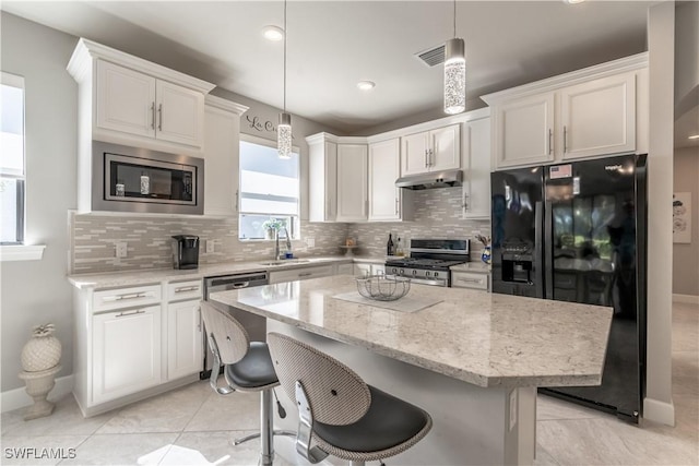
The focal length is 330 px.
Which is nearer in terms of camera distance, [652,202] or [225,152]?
[652,202]

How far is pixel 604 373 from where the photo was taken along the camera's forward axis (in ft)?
7.63

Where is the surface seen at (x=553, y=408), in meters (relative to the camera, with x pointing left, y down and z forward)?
(-1.47, 1.27, 2.42)

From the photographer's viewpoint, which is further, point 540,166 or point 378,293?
point 540,166

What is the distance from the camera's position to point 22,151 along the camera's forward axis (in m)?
2.41

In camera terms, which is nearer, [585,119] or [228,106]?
[585,119]

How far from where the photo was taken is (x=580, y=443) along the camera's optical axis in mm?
2021

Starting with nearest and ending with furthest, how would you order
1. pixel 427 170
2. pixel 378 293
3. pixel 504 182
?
pixel 378 293 → pixel 504 182 → pixel 427 170

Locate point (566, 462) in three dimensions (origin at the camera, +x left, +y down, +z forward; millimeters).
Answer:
(-1209, 1279, 1862)

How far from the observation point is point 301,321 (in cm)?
127

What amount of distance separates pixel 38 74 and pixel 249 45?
5.07ft

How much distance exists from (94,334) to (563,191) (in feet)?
11.3

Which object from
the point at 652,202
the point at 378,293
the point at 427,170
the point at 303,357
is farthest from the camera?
the point at 427,170

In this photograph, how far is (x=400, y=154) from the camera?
4070mm

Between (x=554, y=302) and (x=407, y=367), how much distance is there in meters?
0.79

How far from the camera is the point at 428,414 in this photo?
120cm

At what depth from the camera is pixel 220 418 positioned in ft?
7.51

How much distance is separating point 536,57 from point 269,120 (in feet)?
9.14

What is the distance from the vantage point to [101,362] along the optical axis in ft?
7.45

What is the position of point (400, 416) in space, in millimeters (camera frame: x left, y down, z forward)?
(-169, 609, 1109)

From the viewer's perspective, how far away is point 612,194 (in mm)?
2289

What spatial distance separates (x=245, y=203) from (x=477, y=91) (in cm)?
284

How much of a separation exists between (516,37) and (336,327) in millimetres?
2713
